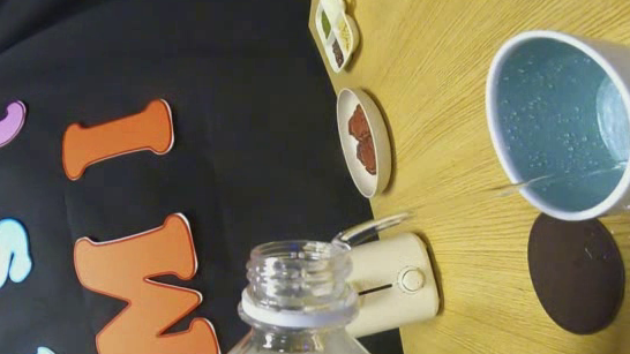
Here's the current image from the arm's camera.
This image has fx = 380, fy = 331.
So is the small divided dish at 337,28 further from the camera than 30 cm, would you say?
Yes
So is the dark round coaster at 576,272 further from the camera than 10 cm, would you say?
Yes
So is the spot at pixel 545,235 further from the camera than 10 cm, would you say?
Yes
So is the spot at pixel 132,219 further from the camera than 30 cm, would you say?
Yes
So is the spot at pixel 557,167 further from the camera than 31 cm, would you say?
No
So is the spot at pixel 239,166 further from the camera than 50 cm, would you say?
Yes
